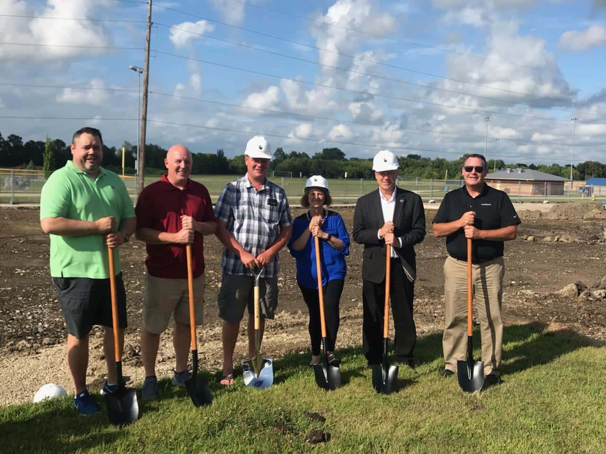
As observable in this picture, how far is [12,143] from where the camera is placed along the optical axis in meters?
70.7

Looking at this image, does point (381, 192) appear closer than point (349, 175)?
Yes

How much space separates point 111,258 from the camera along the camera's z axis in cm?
439

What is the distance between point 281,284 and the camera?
11.0 metres

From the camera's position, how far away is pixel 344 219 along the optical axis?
82.6 ft

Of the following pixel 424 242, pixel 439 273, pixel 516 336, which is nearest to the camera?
pixel 516 336

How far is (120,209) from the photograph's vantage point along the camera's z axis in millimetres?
4633

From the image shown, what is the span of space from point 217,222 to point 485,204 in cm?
262

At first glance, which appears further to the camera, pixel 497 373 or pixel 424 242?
pixel 424 242

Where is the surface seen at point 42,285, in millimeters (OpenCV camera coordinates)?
(-4817, 1083, 10172)

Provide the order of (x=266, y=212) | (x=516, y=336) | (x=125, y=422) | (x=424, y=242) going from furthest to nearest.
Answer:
(x=424, y=242), (x=516, y=336), (x=266, y=212), (x=125, y=422)

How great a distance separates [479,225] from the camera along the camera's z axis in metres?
5.39

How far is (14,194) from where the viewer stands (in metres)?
31.5

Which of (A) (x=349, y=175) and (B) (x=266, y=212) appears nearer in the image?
(B) (x=266, y=212)

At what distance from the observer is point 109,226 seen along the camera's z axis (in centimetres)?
433

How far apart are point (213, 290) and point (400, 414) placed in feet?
20.5

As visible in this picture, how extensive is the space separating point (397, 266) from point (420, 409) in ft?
4.82

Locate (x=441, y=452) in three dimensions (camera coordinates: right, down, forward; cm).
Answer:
(101, 165, 401)

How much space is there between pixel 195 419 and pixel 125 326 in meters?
1.01

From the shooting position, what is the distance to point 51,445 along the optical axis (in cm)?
394

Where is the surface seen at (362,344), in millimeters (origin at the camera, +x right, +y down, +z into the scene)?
(655, 1291, 6004)

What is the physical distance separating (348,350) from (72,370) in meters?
3.28

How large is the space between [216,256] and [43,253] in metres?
4.29
